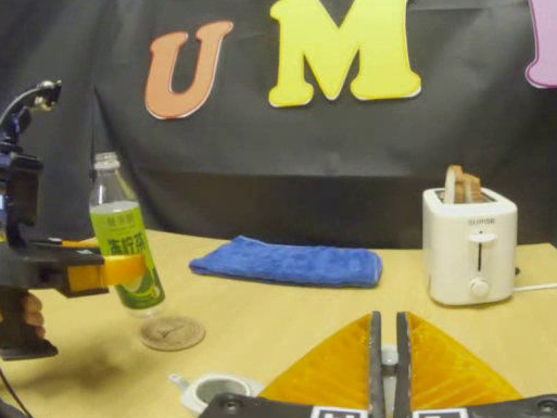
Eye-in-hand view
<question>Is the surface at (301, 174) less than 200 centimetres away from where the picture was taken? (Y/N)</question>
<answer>Y</answer>
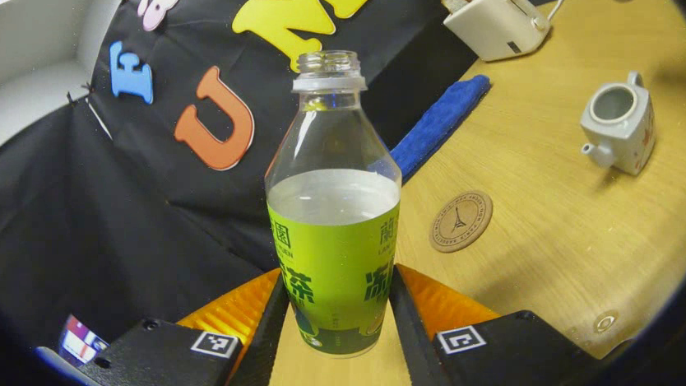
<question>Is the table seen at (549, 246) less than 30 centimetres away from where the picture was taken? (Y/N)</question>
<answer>Y</answer>
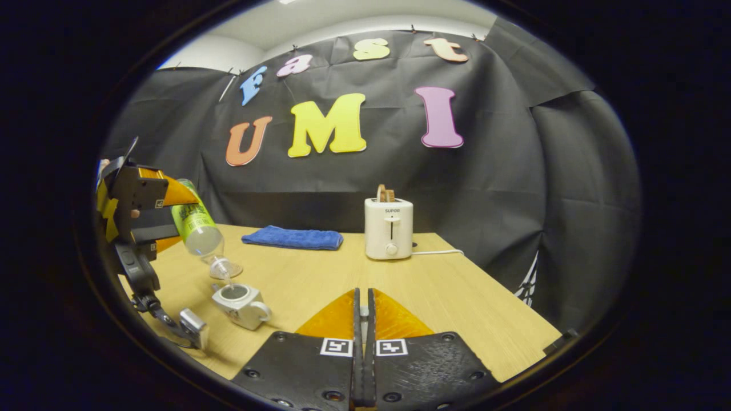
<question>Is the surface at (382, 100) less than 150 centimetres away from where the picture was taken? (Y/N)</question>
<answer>Y</answer>
